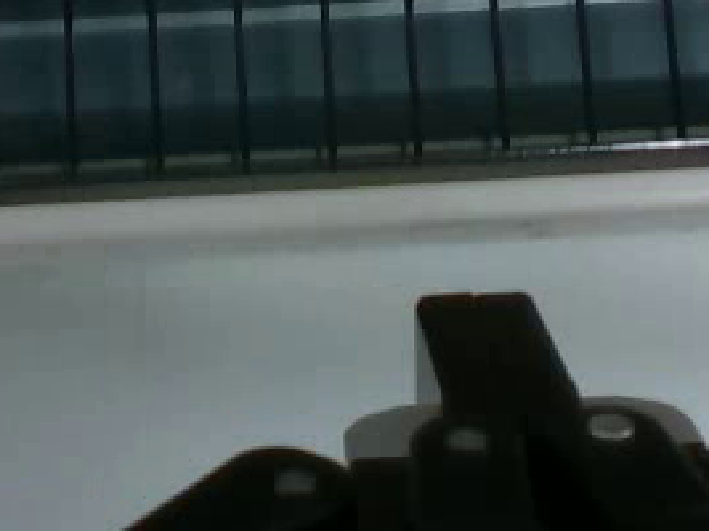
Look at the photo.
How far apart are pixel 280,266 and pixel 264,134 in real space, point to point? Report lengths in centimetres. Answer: 4.2cm
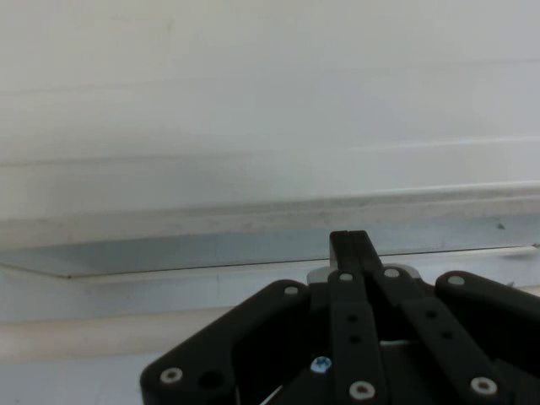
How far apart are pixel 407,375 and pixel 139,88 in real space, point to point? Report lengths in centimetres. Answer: 14.4cm
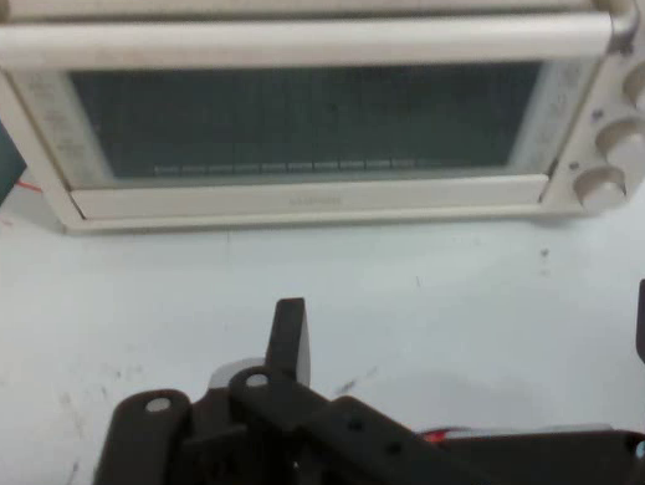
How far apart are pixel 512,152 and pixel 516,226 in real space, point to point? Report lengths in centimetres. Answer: 12.0cm
